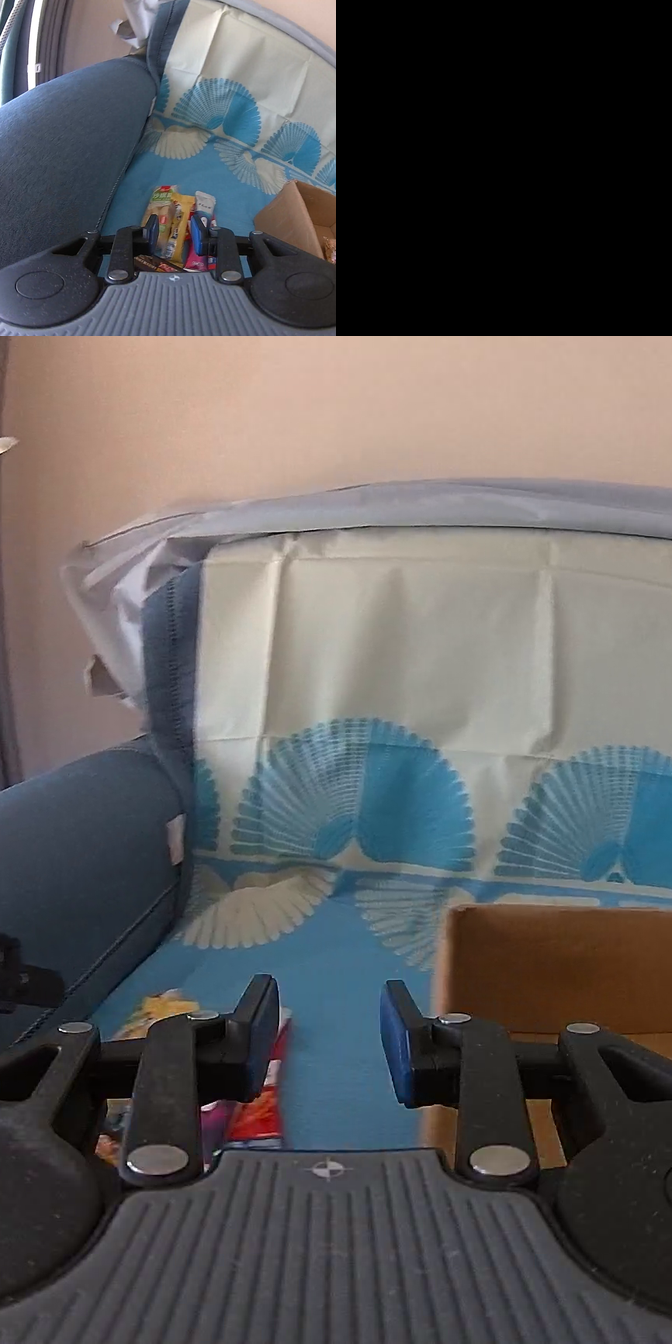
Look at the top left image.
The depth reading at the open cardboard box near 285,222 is 27.5 centimeters.
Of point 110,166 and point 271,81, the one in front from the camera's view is point 110,166.
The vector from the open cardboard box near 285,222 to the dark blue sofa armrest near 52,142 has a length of 34.9 centimeters.
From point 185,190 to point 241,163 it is 22.9 centimeters.
